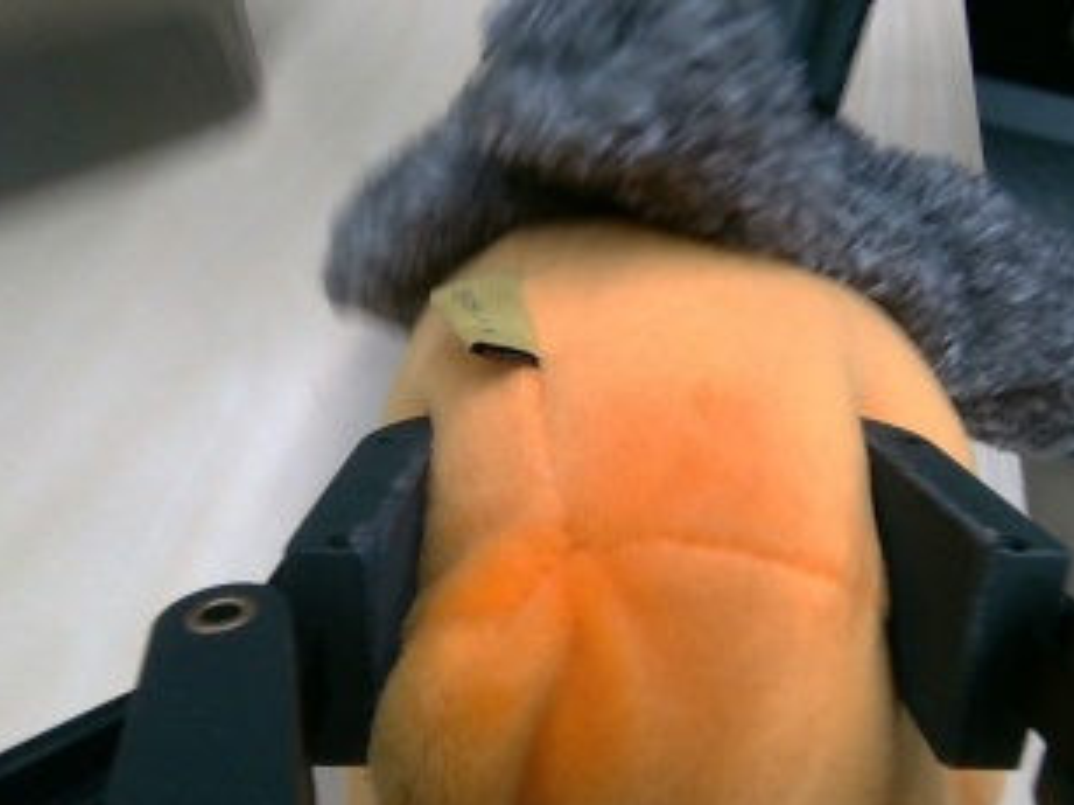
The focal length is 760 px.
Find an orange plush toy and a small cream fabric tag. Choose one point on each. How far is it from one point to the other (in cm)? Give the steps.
Orange plush toy: pixel (690, 281), depth ≈ 10.1 cm
Small cream fabric tag: pixel (481, 302), depth ≈ 10.2 cm
Gap in the image plane ≈ 2.8 cm
Depth gap = 10.2 − 10.1 = 0.1 cm
Straight-line distance = √(gap in the image plane² + depth gap²) = √(2.8² + 0.1²) = 2.8 cm
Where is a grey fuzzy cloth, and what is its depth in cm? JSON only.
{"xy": [627, 113], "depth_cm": 9.5}
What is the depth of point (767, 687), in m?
0.072
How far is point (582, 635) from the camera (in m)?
0.076
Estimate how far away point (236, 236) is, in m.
0.269
